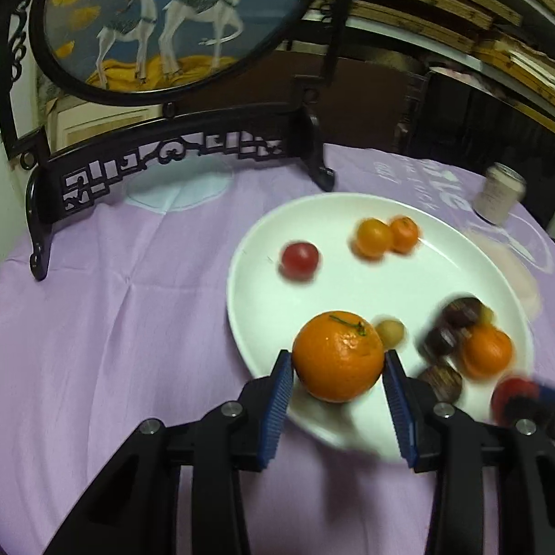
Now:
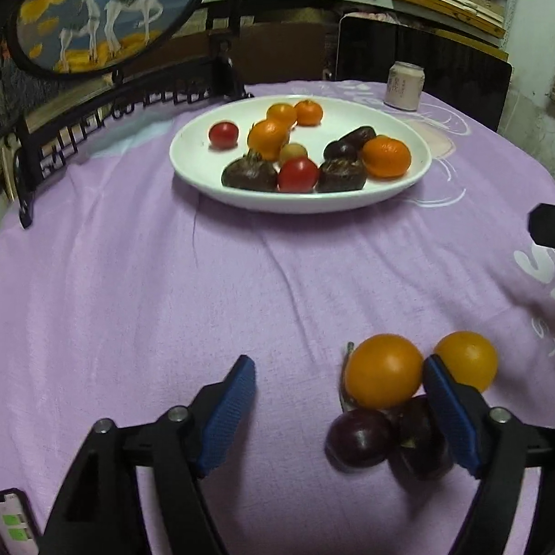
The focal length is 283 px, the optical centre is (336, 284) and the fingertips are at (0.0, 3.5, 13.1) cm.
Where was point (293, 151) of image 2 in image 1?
[392, 332]
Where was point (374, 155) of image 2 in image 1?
[479, 356]
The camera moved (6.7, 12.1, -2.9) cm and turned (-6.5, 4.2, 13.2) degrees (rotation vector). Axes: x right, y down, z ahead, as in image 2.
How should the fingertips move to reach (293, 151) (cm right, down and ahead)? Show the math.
Same point in image 1: (392, 332)
Lens distortion: too large to triangulate
Estimated depth: about 22.8 cm
Right of the camera: about -3.8 cm
Down from the camera: about -11.7 cm
Offset = (right, down, depth) - fingertips = (-3.8, -11.7, 22.8) - (0.0, 3.5, 13.1) = (-3.8, -15.2, 9.7) cm
Between the fingers? no
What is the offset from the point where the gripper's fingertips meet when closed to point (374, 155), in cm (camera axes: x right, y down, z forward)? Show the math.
Same point in image 1: (479, 356)
Lens distortion: too large to triangulate
Estimated depth: about 22.7 cm
Right of the camera: about 3.3 cm
Down from the camera: about -11.2 cm
Offset = (right, down, depth) - fingertips = (3.3, -11.2, 22.7) - (0.0, 3.5, 13.1) = (3.3, -14.7, 9.6) cm
Between the fingers? no
